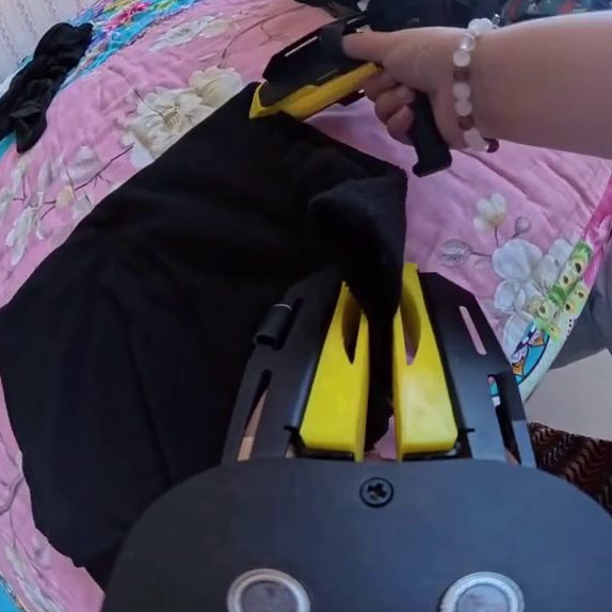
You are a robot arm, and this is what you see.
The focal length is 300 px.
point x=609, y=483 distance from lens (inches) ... 7.4
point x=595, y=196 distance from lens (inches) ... 7.1
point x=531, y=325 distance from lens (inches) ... 6.9
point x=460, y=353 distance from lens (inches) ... 3.0
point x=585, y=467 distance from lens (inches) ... 9.8
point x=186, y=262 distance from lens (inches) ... 8.1
